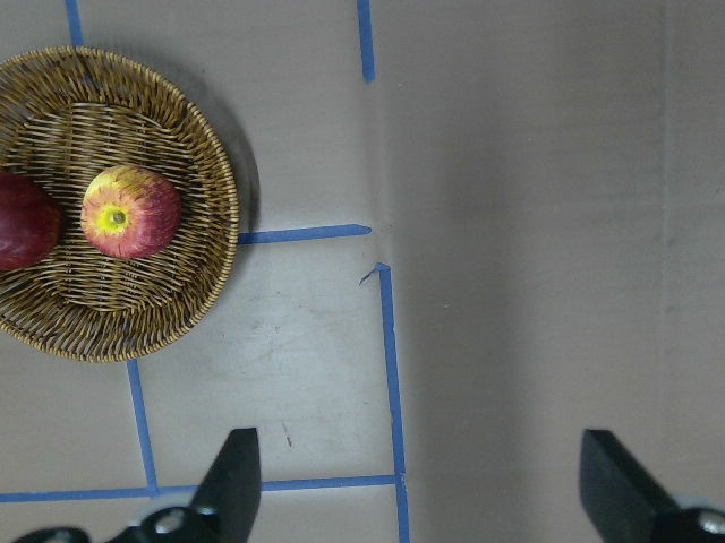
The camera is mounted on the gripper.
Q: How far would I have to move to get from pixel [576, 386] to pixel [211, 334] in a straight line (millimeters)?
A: approx. 324 millimeters
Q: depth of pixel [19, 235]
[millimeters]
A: approx. 390 millimeters
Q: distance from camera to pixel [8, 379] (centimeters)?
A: approx. 47.4 centimeters
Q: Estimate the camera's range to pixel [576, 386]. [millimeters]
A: approx. 460 millimeters
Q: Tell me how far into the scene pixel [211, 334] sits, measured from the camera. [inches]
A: approx. 18.2 inches
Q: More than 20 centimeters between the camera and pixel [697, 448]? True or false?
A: true
